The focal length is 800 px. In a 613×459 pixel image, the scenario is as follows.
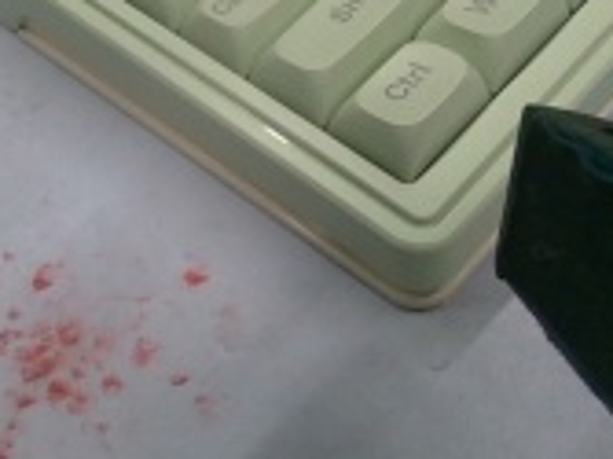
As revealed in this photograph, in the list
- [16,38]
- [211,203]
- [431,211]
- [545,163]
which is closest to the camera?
[545,163]

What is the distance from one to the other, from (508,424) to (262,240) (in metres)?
0.055

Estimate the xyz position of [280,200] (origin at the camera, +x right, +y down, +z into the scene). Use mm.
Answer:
(-5, -6, 152)

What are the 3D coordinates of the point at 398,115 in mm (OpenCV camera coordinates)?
(14, -19, 133)

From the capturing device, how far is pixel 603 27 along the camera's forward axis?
147mm

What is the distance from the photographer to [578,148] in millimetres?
95

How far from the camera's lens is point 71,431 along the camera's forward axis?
0.465ft

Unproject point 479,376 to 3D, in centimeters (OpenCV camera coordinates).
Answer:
(2.8, 2.5, 14.1)

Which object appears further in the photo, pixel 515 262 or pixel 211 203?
pixel 211 203

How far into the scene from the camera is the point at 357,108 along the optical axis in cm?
13.5

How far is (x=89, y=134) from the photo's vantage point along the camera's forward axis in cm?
17.6

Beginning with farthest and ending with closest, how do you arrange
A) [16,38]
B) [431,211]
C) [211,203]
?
[16,38] → [211,203] → [431,211]

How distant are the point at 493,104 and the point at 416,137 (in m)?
0.017

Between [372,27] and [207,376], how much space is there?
0.069 metres

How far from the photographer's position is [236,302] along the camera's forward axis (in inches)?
5.98

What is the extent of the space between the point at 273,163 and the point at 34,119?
70mm

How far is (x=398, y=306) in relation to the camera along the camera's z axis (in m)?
0.148

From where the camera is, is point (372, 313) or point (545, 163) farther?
point (372, 313)

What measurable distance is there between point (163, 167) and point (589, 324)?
3.92 inches

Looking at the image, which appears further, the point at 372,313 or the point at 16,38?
the point at 16,38

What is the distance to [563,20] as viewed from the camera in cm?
14.9

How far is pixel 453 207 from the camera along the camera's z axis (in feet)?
0.441
